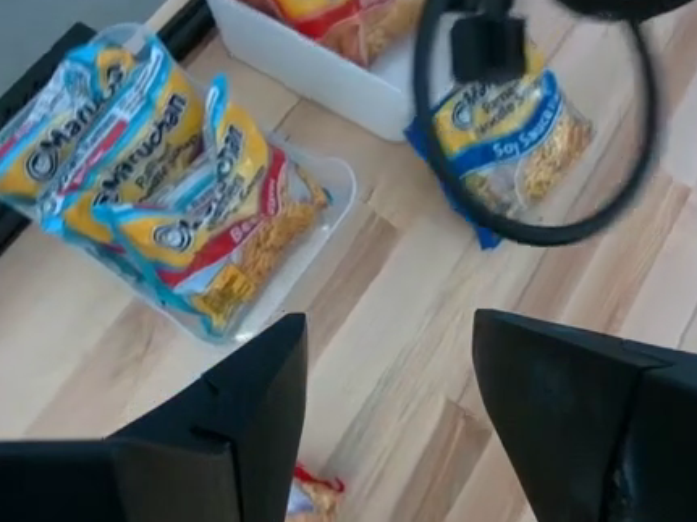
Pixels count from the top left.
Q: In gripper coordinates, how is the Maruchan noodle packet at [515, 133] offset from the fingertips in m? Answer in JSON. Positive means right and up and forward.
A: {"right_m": 0.115, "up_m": 0.003, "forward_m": 0.287}
